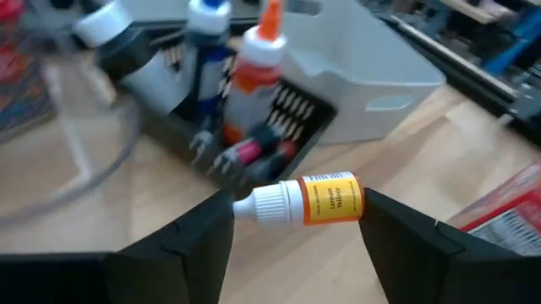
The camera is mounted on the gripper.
How do I reposition the tool tip sideways and up or down so it's aimed at the yellow food-colouring tube at column 308, row 201, in centimetres?
right 0.3 cm; up 0.7 cm
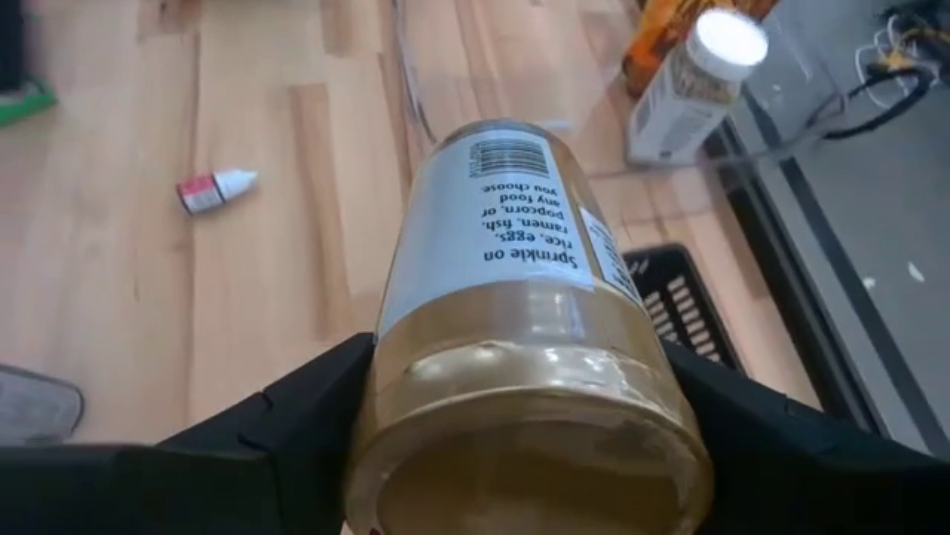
How do I reposition the tool tip sideways and up or down so it's aimed at the jar at column 505, row 254?
a. left 0.5 cm; down 2.9 cm
b. left 0.5 cm; up 2.9 cm
b.
